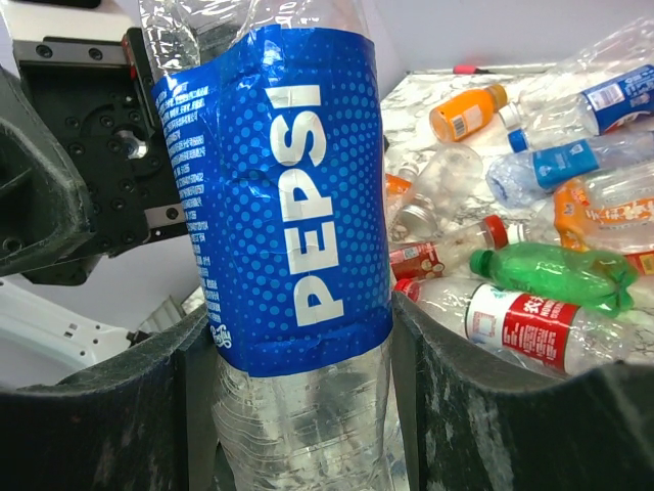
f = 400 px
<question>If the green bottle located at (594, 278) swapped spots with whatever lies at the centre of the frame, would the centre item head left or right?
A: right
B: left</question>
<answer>A</answer>
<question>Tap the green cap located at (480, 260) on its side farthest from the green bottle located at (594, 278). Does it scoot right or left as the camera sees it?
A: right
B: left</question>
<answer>A</answer>
